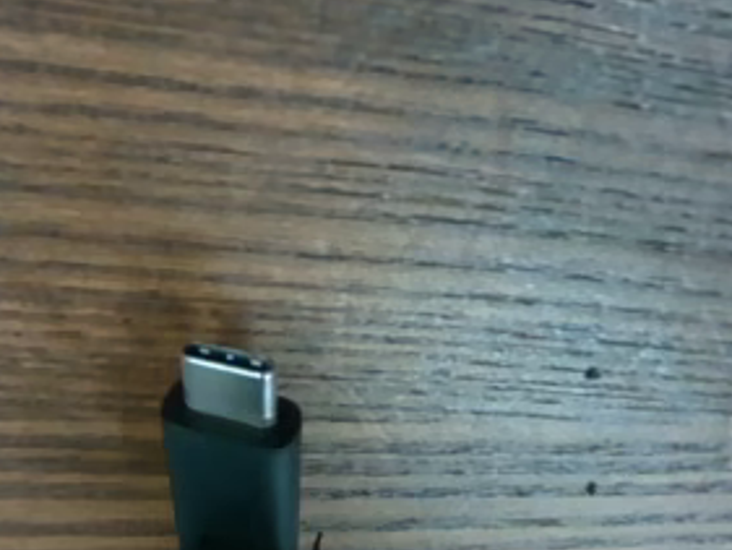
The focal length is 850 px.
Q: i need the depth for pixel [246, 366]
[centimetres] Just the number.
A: 7.5
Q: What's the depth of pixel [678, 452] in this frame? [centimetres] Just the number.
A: 10.2
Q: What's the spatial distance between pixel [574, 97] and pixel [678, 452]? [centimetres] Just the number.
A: 4.9
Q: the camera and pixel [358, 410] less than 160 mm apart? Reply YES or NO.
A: YES
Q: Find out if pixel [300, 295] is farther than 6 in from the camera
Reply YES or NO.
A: NO
